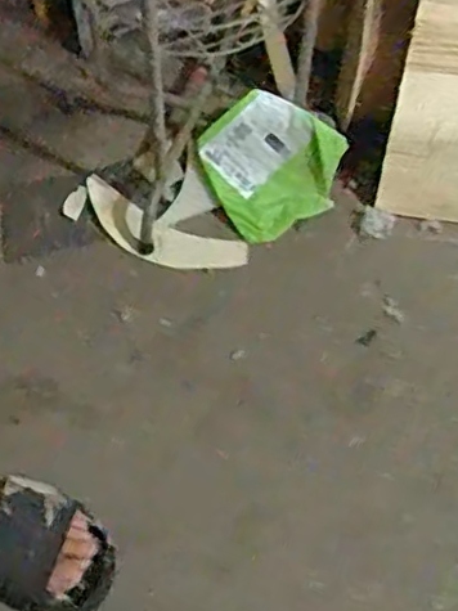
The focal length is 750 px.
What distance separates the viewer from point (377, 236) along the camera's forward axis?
43.01 inches

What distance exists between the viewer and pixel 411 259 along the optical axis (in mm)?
1076

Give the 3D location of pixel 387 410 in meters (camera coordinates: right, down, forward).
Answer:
(0.196, 0.129, 0.951)

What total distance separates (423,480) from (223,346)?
29.0 cm

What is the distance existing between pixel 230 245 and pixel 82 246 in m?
0.216

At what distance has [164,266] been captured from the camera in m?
1.051

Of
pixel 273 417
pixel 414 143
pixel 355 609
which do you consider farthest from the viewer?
pixel 414 143

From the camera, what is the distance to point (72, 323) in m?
1.028

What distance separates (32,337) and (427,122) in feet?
2.035

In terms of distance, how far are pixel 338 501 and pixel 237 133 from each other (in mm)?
514

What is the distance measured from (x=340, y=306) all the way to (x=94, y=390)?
0.348 metres

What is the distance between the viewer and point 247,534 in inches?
34.38

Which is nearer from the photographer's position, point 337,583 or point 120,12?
point 337,583

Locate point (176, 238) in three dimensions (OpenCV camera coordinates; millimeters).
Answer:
(-75, -96, 1069)

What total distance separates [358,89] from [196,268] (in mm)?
361

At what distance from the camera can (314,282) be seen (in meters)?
1.054

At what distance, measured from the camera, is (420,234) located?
1.100m

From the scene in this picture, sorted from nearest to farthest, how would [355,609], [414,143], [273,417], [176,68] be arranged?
1. [355,609]
2. [273,417]
3. [414,143]
4. [176,68]

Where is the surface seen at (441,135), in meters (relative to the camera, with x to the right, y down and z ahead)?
(0.299, -0.238, 1.040)

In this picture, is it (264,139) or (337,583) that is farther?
(264,139)

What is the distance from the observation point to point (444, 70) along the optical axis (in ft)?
3.230

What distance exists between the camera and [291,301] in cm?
103.4

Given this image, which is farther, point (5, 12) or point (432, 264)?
point (5, 12)
